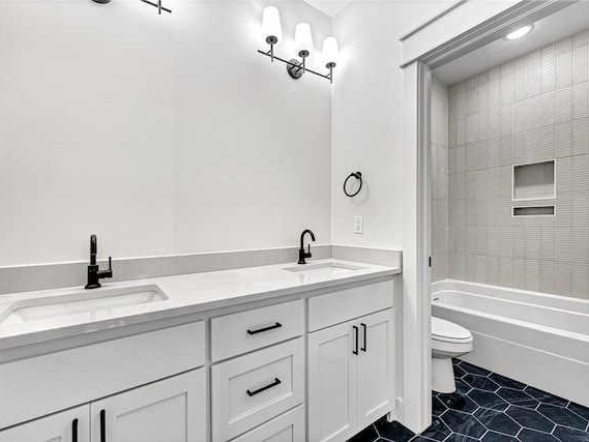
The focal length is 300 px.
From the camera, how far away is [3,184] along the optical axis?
111cm

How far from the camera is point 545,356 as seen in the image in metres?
1.97

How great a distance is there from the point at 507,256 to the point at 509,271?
142 mm

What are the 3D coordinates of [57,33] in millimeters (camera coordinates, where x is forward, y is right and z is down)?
(1207, -975, -770)

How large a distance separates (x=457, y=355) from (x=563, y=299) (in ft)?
4.22

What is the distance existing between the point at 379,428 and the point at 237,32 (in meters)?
2.34

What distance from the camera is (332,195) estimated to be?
2127 mm

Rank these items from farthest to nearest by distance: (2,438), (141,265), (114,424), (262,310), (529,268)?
1. (529,268)
2. (141,265)
3. (262,310)
4. (114,424)
5. (2,438)

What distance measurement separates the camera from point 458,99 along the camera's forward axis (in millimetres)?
3156

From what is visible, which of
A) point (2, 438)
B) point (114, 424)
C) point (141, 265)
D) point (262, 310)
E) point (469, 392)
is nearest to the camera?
point (2, 438)

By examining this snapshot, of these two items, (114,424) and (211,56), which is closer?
(114,424)

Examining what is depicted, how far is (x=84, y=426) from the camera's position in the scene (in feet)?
2.60

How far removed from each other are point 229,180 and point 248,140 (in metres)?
0.28

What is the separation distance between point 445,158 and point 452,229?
744 mm

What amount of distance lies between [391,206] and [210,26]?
1.40 metres

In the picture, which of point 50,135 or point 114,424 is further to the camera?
point 50,135

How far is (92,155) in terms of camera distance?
1275 millimetres

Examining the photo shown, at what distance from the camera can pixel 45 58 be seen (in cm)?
118

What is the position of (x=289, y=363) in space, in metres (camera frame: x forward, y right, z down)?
(1.21, -0.02, 0.58)

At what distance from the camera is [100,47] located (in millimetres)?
1297

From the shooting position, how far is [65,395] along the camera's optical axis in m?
0.77

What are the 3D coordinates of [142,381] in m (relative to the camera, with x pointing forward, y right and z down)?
(0.88, -0.45, 0.48)

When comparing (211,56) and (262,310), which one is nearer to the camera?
(262,310)
